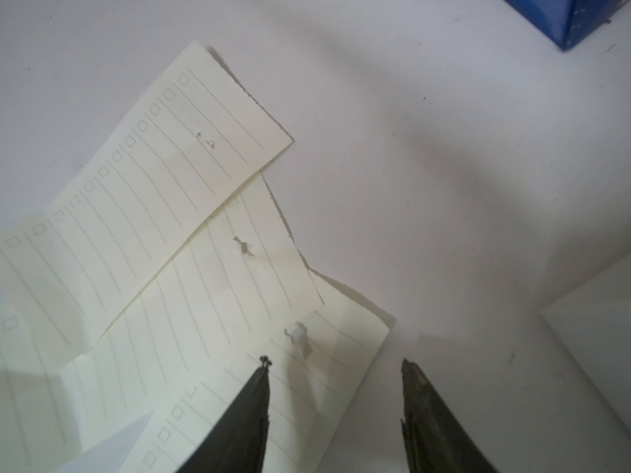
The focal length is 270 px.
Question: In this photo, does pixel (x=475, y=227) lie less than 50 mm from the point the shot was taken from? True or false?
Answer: false

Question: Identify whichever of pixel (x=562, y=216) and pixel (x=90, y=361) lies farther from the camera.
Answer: pixel (x=90, y=361)

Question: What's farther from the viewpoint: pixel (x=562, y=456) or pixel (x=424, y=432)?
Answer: pixel (x=562, y=456)

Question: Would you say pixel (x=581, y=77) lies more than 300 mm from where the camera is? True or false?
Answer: false

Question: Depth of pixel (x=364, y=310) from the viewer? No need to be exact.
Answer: around 112 mm

